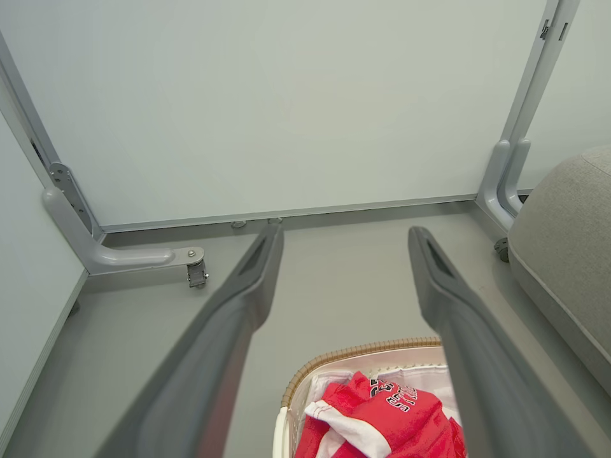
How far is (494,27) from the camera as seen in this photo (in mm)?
549

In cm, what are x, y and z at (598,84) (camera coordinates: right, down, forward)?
(70.8, -35.1, 64.5)

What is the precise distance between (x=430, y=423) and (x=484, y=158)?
0.64 m

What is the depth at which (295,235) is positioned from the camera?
0.80 metres

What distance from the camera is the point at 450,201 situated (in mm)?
817

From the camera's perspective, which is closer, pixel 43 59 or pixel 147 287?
pixel 43 59

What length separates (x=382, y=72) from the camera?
58.0 centimetres

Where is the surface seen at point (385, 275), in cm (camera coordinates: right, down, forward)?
(18.1, 10.4, 68.9)

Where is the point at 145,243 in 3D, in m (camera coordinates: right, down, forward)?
(-0.384, 0.035, 0.783)

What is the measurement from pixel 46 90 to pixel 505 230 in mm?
982

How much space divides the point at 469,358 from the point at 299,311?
584 mm

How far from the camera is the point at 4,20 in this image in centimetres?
45.9

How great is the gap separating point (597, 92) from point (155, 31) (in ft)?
3.19

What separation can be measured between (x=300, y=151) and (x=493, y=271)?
0.52m

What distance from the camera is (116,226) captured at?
720 mm

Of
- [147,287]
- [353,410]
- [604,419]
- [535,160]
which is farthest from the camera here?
[535,160]

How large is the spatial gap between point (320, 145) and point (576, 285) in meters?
0.53

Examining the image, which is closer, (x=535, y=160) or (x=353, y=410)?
(x=353, y=410)

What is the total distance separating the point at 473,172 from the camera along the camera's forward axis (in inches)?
29.80

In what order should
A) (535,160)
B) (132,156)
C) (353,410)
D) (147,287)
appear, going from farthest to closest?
(535,160) → (147,287) → (132,156) → (353,410)

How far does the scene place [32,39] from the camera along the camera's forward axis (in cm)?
48.2

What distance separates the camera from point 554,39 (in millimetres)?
576

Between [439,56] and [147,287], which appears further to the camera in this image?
[147,287]
